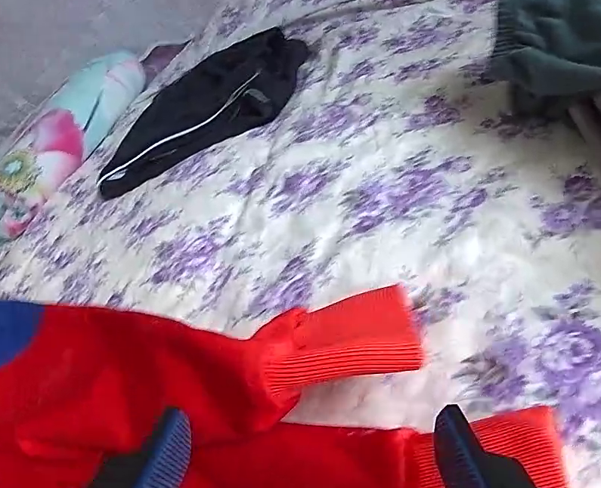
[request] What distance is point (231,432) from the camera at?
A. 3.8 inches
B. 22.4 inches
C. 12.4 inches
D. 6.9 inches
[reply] D. 6.9 inches
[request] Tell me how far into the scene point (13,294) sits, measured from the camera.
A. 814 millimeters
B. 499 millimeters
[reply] B. 499 millimeters
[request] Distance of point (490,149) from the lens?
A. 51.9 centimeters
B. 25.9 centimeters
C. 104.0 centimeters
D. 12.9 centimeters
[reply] B. 25.9 centimeters
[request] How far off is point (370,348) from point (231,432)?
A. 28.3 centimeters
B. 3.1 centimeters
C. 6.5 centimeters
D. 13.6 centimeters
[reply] C. 6.5 centimeters
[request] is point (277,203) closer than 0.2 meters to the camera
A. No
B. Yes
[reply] A. No
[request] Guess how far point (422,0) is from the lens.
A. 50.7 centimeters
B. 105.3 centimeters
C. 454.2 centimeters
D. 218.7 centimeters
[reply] A. 50.7 centimeters
